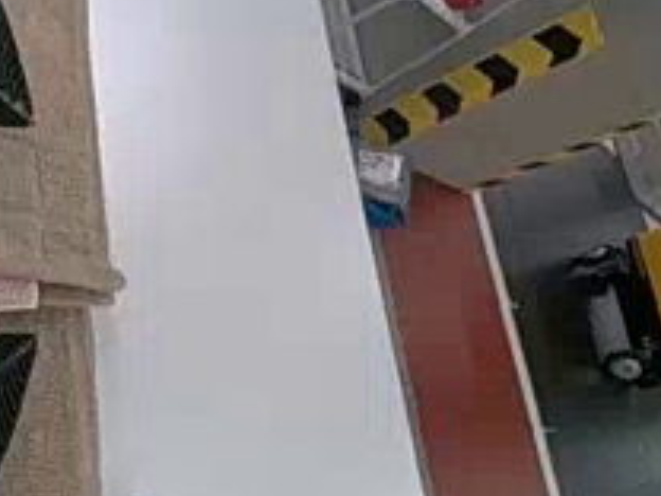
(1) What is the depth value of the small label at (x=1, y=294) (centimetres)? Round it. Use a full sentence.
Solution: The camera sees the small label at (x=1, y=294) at a depth of 24 centimeters.
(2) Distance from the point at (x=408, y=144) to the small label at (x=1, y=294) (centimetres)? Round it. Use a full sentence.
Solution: The small label at (x=1, y=294) and the point at (x=408, y=144) sit about 225 centimeters from each other.
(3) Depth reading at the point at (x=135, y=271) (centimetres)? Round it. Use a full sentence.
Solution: Relative to the camera, the point at (x=135, y=271) sits at a depth of 33 centimeters.
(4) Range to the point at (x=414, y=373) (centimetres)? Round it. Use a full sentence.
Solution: The depth of the point at (x=414, y=373) is 227 centimeters.
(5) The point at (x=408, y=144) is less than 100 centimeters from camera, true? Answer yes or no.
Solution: no
